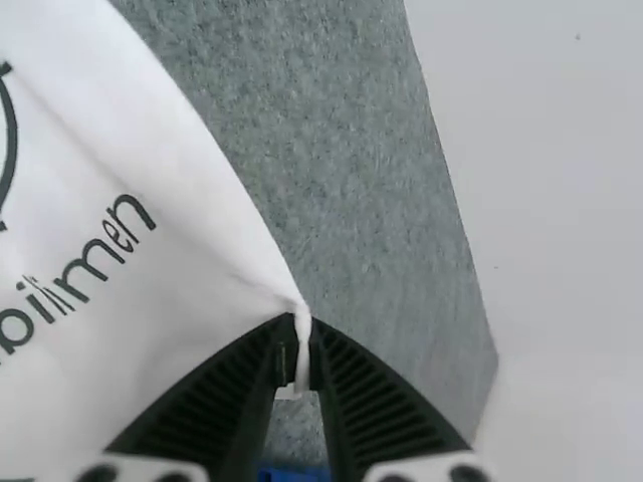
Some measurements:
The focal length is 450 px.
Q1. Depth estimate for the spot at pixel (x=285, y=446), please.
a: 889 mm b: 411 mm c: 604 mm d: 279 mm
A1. d

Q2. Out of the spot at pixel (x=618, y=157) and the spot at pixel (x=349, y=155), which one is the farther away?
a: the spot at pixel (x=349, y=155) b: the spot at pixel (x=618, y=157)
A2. b

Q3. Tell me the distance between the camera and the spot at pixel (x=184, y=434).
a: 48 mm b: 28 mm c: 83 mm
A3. c

